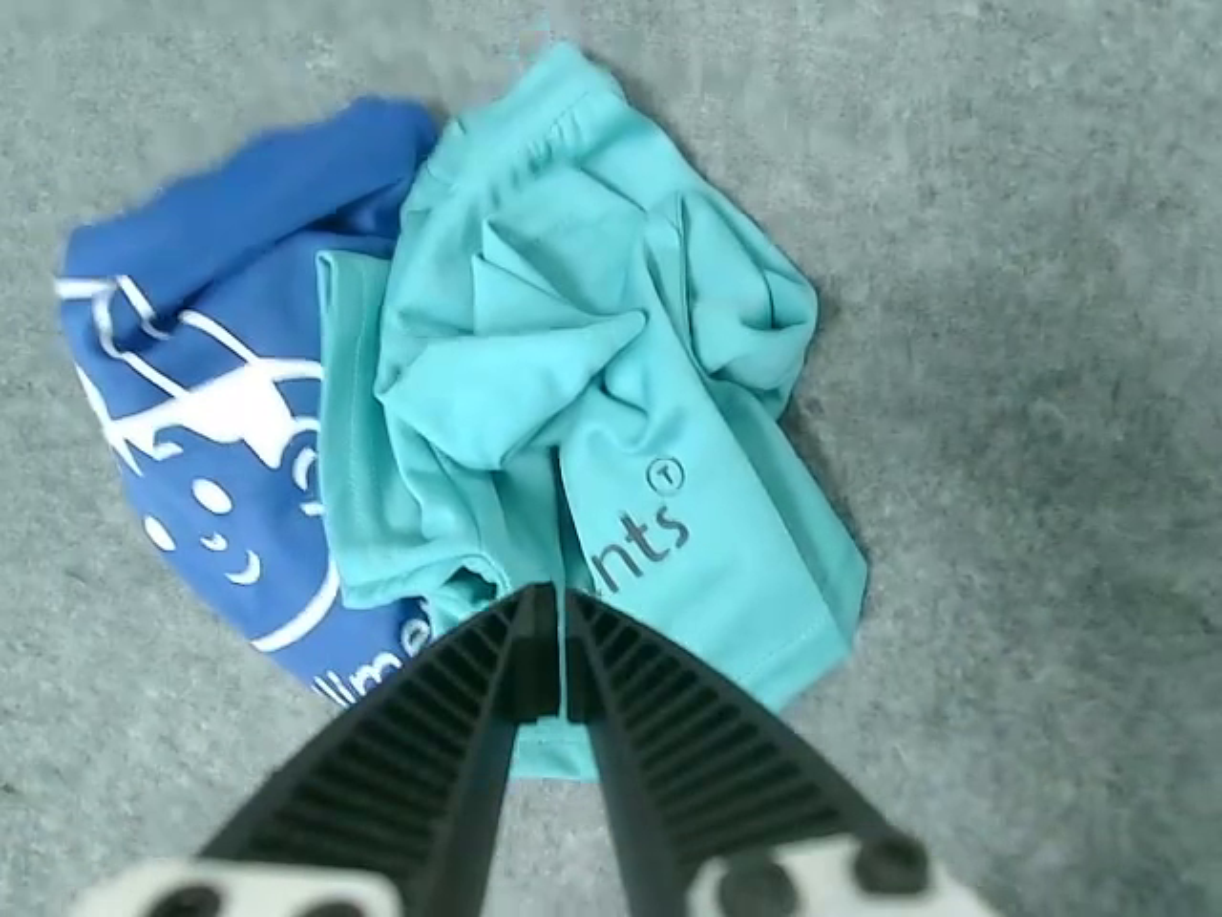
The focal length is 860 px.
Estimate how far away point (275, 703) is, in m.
0.301
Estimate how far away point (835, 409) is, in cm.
28.1
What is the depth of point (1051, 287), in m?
0.274
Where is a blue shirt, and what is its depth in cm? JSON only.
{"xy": [210, 440], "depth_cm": 24.8}
